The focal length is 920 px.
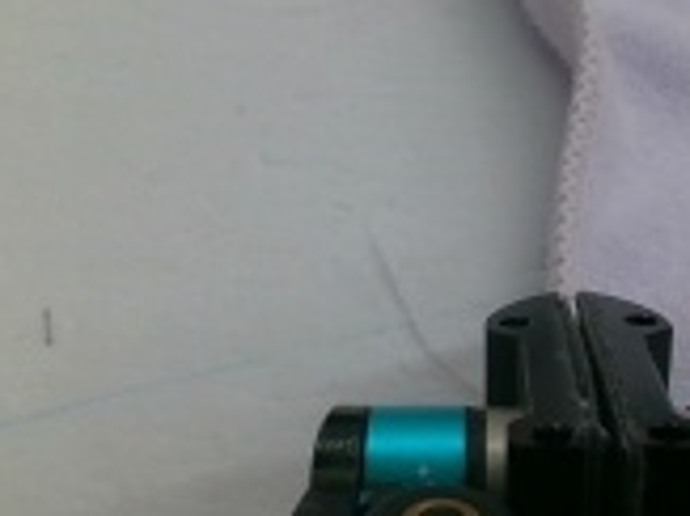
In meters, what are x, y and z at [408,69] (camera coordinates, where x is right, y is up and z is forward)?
(0.011, 0.030, 0.150)

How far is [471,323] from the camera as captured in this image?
0.398 ft

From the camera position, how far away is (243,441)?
112 mm

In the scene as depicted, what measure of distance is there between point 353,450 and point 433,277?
1.95 inches

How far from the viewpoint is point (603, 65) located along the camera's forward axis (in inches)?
5.48

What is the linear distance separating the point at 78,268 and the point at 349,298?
3.6cm

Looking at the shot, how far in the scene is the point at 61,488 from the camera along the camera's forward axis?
10.9 cm

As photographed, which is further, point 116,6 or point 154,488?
point 116,6

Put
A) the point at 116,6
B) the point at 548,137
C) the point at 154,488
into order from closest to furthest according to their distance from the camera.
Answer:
1. the point at 154,488
2. the point at 548,137
3. the point at 116,6

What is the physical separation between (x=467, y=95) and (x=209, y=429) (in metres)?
0.07

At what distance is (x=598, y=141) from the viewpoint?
12.8cm

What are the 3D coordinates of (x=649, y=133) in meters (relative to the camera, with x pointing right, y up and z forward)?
(0.046, 0.019, 0.135)

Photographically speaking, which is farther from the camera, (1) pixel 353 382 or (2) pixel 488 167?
(2) pixel 488 167

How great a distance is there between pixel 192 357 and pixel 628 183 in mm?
63

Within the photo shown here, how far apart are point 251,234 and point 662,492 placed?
74 millimetres

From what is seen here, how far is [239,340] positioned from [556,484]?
5.7 centimetres

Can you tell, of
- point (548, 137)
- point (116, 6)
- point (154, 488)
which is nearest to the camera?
point (154, 488)

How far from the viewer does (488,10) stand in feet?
0.52

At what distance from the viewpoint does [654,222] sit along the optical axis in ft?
0.40

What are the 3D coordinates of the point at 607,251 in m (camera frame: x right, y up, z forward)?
(0.034, 0.001, 0.116)

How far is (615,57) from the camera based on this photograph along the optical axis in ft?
0.47

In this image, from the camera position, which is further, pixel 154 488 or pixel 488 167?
pixel 488 167

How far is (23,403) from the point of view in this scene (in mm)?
115
